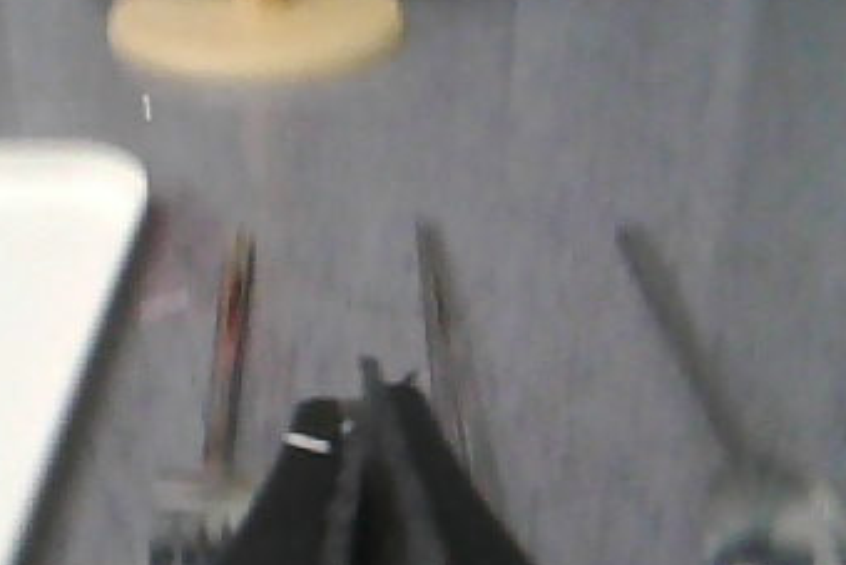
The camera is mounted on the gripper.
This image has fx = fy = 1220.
(1) Suppose you drive the end effector forward by 9 cm. Would you still come up short of the fork at (222, 377)?
A: Yes
B: No
Solution: A
(2) Suppose you drive the end effector forward by 10 cm. Would you still come up short of the chopsticks at (439, 332)?
A: Yes
B: No
Solution: A
(3) Suppose you drive the end effector forward by 30 cm. Would you still come up short of the spoon at (750, 518)?
A: Yes
B: No
Solution: B
(4) gripper has to go left to reach the spoon at (750, 518)?
A: No
B: Yes
Solution: A
(5) In which lateral direction, left or right, does the fork at (222, 377) sit relative to the gripper?
A: right
B: left
Solution: B
(6) The chopsticks at (439, 332) sits on which side of the fingers, left or right?
A: left
B: right
Solution: B
(7) If I want the jaws centered on the spoon at (750, 518) vertically in the wrist view, how far up or down do I go?
A: 11.3 cm up
B: 11.3 cm down
Solution: B
